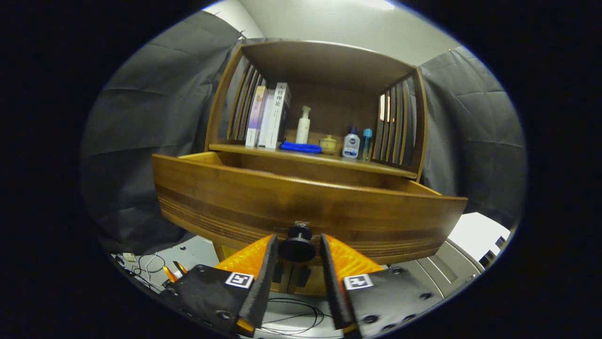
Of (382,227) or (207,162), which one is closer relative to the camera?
(382,227)

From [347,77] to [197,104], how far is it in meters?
0.903

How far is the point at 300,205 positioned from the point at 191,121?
983 mm

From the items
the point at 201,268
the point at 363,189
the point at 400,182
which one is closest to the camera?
the point at 201,268

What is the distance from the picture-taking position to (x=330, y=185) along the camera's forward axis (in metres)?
0.150

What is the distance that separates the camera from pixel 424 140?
11.53 inches

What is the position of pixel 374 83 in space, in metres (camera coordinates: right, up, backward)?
(0.278, 0.419, -0.455)

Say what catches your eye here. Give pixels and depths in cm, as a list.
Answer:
- blue cloth [301, 147]: 49.4 cm
- small lidded jar [328, 144]: 55.7 cm
- white pump bottle [303, 125]: 53.7 cm
- black round knob [297, 245]: 13.5 cm
- wooden cabinet [324, 61]: 36.8 cm

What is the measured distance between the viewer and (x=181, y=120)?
63.9 cm

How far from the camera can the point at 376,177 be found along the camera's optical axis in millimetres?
406

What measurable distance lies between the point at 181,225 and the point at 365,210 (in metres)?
0.273

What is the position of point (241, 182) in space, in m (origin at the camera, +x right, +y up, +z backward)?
(-0.067, -0.009, -0.156)

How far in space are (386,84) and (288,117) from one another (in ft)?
1.476

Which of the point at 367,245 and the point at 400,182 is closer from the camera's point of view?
the point at 367,245

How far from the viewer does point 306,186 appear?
0.151 meters

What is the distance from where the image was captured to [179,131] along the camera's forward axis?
2.103 feet

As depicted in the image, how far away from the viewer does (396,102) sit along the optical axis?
0.411 meters

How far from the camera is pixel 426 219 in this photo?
15.3 centimetres
